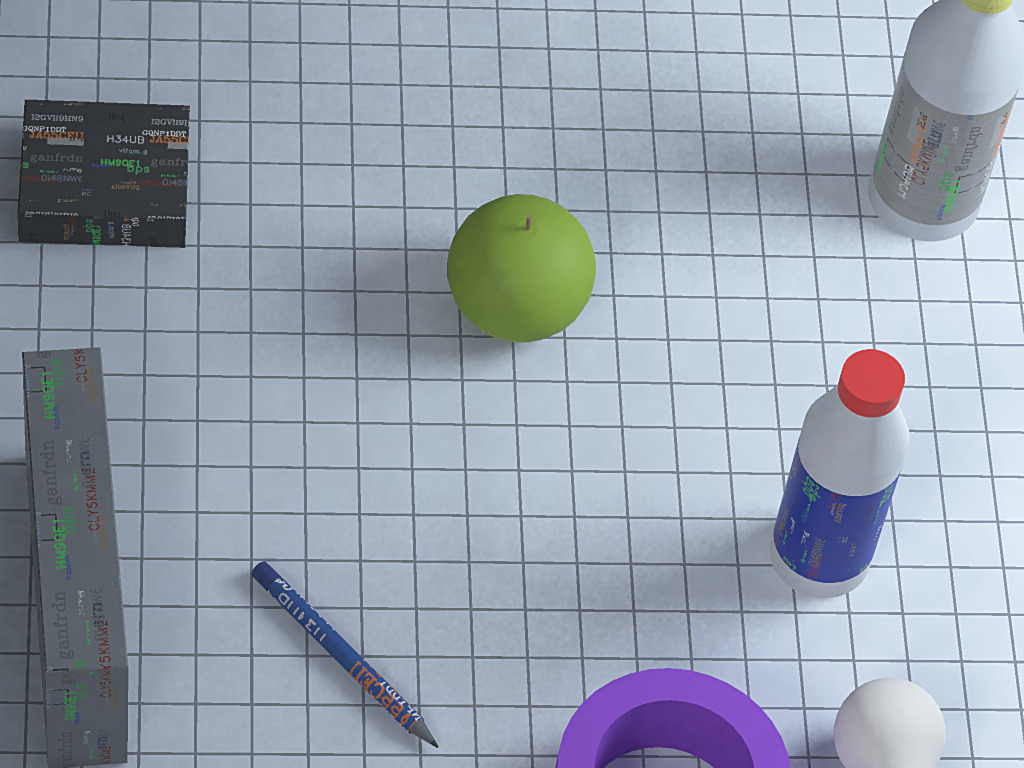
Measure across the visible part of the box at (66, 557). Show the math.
True size ≈ 4.0 cm
Edges: (33, 560), (118, 554)
Apparent size = sqrt((118 - 33)^2 + (560 - 554)^2) = 85 px
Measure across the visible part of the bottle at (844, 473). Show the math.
True size ≈ 5.1 cm
Edges: (793, 457), (894, 489)
Apparent size = sqrt((894 - 793)^2 + (489 - 457)^2) = 106 px
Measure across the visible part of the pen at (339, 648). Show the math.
True size ≈ 13.0 cm
Edges: (256, 565), (437, 747)
Apparent size = sqrt((437 - 256)^2 + (747 - 565)^2) = 257 px
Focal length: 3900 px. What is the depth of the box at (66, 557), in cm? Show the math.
Depth = focal length * true size / apparent size = 3900 * 4.0 / 85 = 183.5 cm
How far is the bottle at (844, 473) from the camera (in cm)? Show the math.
Depth = focal length * true size / apparent size = 3900 * 5.1 / 106 = 187.6 cm
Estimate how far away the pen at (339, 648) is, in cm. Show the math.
Depth = focal length * true size / apparent size = 3900 * 13.0 / 257 = 197.3 cm
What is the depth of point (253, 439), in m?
1.970
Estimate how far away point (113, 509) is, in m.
1.829
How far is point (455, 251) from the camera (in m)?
1.983
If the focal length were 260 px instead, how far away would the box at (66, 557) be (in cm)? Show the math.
Depth = focal length * true size / apparent size = 260 * 4.0 / 85 = 12.2 cm
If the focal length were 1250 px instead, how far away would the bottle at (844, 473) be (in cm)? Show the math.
Depth = focal length * true size / apparent size = 1250 * 5.1 / 106 = 60.1 cm
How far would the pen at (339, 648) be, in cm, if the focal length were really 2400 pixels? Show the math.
Depth = focal length * true size / apparent size = 2400 * 13.0 / 257 = 121.4 cm
